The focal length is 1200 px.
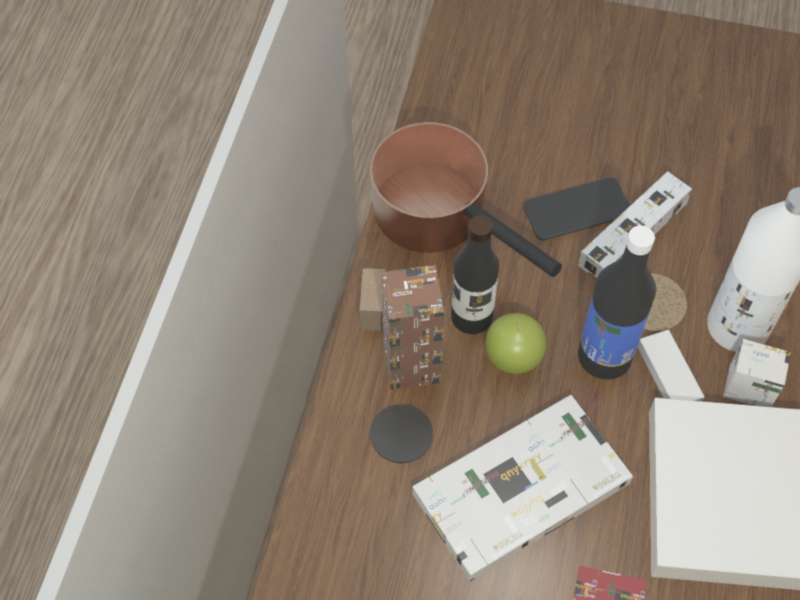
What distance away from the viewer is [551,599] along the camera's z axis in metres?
1.50

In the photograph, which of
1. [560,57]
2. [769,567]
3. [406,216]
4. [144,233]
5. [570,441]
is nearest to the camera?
[769,567]

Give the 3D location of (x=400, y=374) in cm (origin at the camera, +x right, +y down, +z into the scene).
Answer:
(0.1, 10.0, 161.5)

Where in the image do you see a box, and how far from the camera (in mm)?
(371, 300), 1658 mm

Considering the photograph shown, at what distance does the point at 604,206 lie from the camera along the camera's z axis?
1.79m

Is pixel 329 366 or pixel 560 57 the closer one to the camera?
pixel 329 366

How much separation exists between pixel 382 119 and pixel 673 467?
164.3cm

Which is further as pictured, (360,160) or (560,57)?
(360,160)

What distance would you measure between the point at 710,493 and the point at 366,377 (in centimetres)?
48.2

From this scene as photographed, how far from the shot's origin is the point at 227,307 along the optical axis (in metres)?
1.82

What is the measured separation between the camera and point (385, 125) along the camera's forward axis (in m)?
2.98

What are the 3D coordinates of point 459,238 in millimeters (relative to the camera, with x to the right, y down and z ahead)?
(87, -90, 1754)

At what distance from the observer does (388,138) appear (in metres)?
1.75

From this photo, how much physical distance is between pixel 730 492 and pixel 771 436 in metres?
0.10

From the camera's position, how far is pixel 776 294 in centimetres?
154.2

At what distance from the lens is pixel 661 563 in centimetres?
147.9

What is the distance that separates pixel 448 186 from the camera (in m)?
1.82

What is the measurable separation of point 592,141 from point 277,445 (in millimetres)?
935
